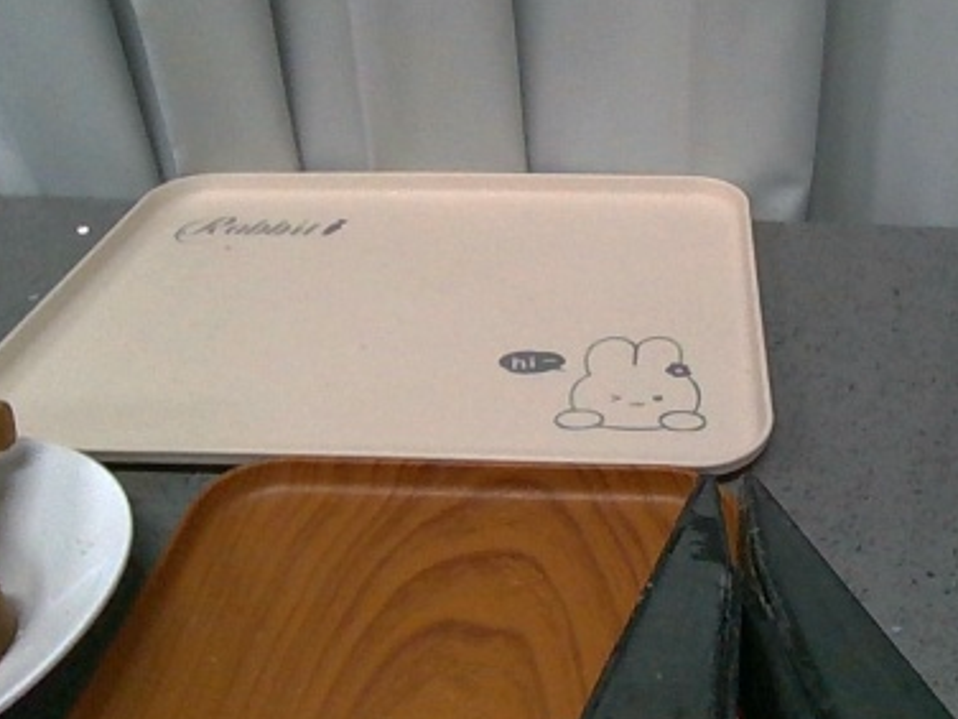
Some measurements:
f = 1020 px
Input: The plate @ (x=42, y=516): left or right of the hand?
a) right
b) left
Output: b
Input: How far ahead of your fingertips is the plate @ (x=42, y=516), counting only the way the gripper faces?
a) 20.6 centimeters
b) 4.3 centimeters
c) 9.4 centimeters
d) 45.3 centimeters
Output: a
